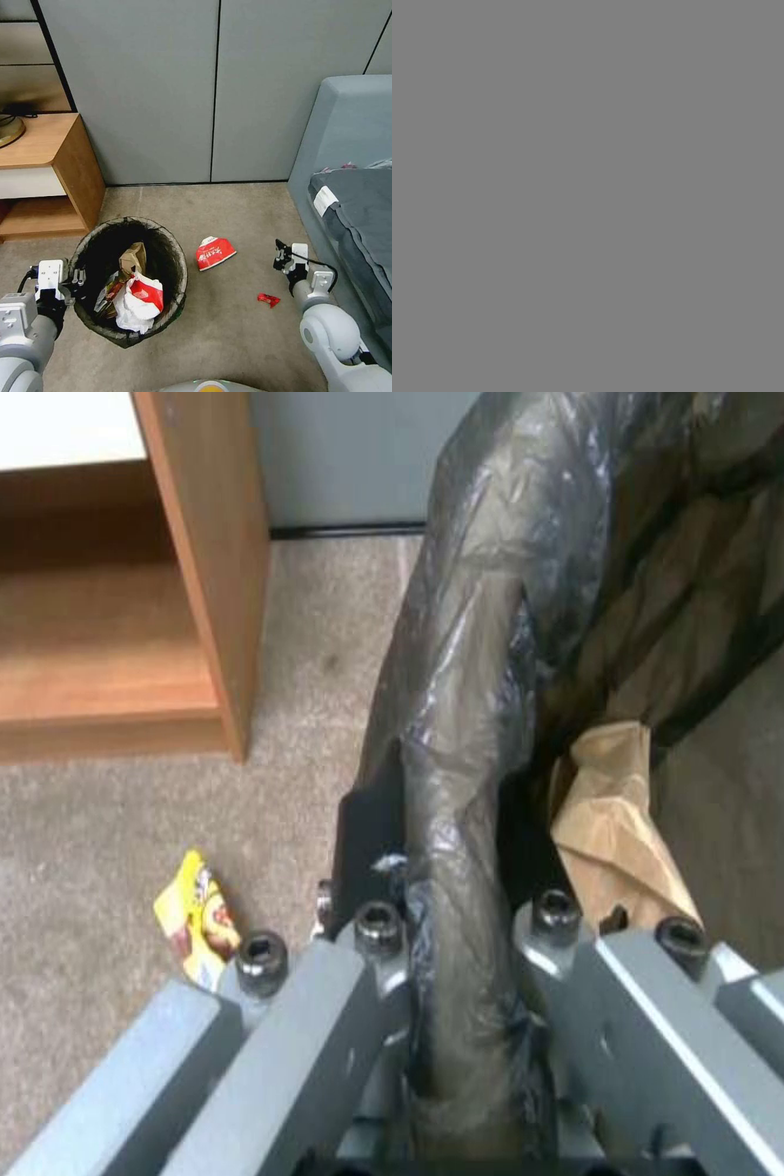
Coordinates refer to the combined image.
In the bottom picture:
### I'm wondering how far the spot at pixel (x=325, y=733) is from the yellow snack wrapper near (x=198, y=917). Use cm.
Straight line: 22.4 cm.

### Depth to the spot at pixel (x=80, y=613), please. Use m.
About 0.659 m from the camera.

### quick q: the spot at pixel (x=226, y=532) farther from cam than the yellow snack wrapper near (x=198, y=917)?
yes

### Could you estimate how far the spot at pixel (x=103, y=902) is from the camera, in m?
Estimated at 0.558 m.

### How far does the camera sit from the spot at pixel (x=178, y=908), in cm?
The camera is 52.1 cm from the spot at pixel (x=178, y=908).

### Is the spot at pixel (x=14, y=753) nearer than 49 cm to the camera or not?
no

